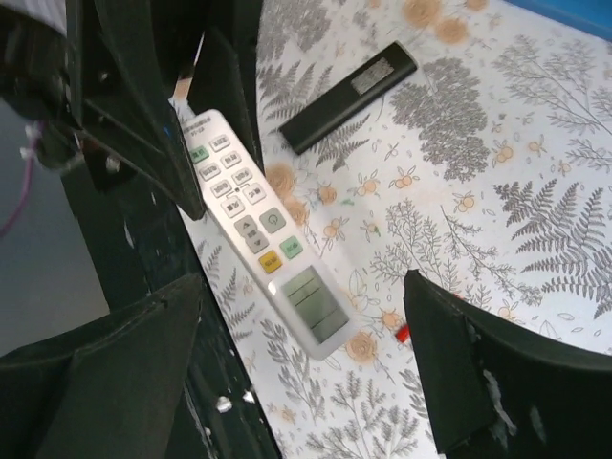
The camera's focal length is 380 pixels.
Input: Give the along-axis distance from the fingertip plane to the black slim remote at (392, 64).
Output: Around 29.5 cm forward.
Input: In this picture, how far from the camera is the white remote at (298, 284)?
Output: Around 20.4 cm.
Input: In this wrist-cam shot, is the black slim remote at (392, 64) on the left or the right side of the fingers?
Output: My answer: right.
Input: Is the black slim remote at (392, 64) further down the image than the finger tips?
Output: No.
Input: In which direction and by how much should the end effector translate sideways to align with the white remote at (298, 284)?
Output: 0.3 cm left, approximately.
